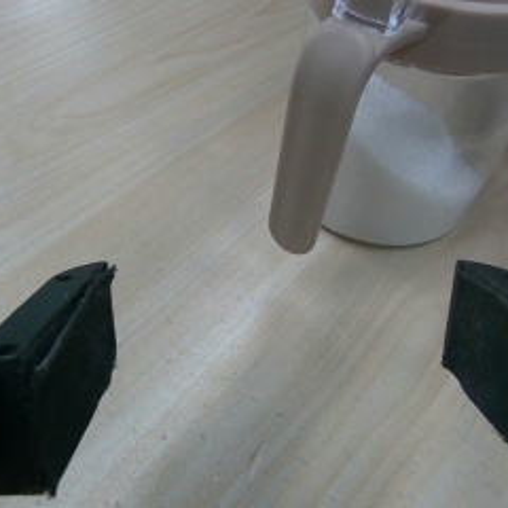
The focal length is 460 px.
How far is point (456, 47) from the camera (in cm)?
11.4
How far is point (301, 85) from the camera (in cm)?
11.3
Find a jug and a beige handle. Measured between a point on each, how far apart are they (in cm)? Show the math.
Jug: at (430, 64), depth: about 11.9 cm
Beige handle: at (346, 47), depth: about 10.6 cm
Offset across the image: about 2.5 cm
Depth offset = 11.9 - 10.6 = 1.3 cm
Total distance = sqrt(offset across the image^2 + depth offset^2) = sqrt(2.5^2 + 1.3^2) = 2.8 cm
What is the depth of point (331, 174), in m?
0.127
